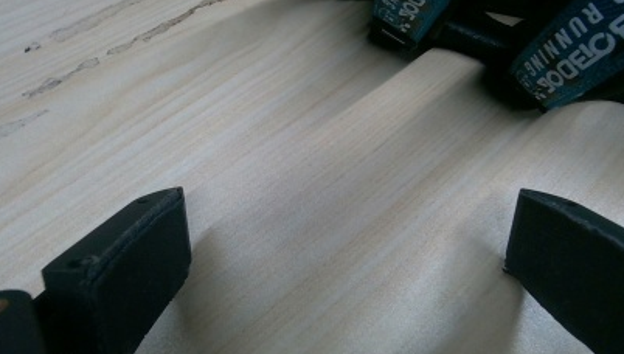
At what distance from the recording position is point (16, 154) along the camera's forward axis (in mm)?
126

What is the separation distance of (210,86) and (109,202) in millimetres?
58

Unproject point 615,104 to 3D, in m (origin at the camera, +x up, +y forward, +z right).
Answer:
(0.028, 0.128, 0.118)

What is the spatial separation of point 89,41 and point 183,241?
12.0 centimetres

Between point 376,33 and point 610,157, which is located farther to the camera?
point 376,33

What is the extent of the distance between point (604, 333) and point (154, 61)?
0.167 m

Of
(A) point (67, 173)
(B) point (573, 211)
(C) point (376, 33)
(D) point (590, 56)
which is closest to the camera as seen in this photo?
(B) point (573, 211)

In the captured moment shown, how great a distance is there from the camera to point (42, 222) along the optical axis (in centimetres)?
11.3

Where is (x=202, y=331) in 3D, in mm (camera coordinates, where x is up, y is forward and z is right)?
(-42, 92, -30)

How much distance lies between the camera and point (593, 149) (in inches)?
4.55

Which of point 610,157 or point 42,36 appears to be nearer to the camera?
point 610,157

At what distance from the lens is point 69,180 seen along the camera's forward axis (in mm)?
120

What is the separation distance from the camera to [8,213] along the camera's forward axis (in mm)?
115

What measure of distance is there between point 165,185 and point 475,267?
105 mm

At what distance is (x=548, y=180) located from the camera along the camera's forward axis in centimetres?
10.3

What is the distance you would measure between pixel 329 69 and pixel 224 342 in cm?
10.7

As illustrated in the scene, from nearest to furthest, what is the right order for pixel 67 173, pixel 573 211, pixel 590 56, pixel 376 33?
1. pixel 573 211
2. pixel 590 56
3. pixel 67 173
4. pixel 376 33

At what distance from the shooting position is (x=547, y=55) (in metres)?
0.107

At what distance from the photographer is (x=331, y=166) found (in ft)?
0.394

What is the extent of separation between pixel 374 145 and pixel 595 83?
0.231 feet

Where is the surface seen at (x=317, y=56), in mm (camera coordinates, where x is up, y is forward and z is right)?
(51, 143, 2)

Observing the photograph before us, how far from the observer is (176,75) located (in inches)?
5.52

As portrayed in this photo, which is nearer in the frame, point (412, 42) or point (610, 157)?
point (610, 157)
